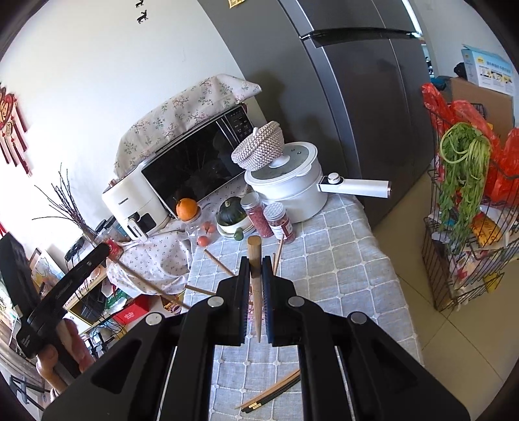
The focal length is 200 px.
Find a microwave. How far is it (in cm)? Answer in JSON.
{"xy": [193, 165], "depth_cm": 70.3}
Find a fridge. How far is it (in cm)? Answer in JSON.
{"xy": [341, 70], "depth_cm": 41.2}
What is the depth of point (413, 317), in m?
0.46
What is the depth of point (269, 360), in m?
0.34
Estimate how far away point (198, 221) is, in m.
0.71
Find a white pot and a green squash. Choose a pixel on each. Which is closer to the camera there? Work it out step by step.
White pot: pixel (289, 180), depth ≈ 50.3 cm
Green squash: pixel (231, 212), depth ≈ 66.2 cm
Comparison: 50.3 < 66.2
Closer: white pot
